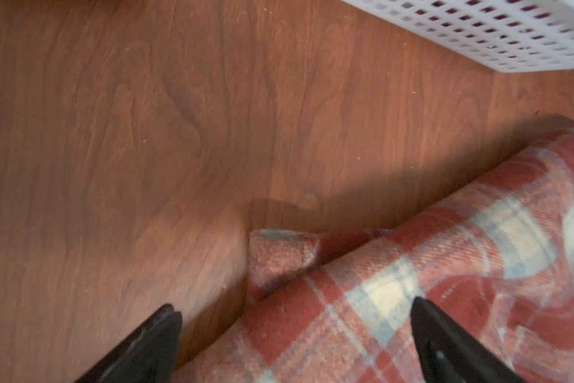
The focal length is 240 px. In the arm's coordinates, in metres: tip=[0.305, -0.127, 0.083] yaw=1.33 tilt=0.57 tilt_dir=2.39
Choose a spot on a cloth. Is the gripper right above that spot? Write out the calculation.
Cloth: at (528, 254)
Where the gripper would land: (269, 252)
Error right in the image ≈ 0.177 m
Error up in the image ≈ -0.006 m
Image right, in the arm's axes = (cos(yaw), sin(yaw)) = (cos(1.33), sin(1.33)) = (0.238, 0.971)
Image up, in the arm's axes = (-sin(yaw), cos(yaw)) = (-0.971, 0.238)
Move = error right · image right + error up · image up = 0.177 · (0.238, 0.971) + (-0.006) · (-0.971, 0.238) = (0.048, 0.170) m
Goal = tip + move = (0.305, -0.127) + (0.048, 0.170) = (0.353, 0.043) m
Distance to move = √(0.048² + 0.170²) = 0.177 m
Lined up (within 0.02 m)? 0.177 ≥ 0.02, so no
